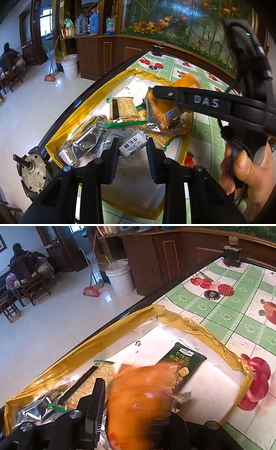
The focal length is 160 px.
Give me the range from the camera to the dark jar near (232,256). 15.1 inches
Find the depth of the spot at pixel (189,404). 6.9 inches
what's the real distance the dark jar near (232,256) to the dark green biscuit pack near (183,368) 16.3 inches
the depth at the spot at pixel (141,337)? 10.5 inches
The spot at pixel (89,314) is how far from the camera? 71.2 inches
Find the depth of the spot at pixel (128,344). 10.2 inches
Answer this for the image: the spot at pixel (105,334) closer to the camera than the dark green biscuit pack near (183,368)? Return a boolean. false
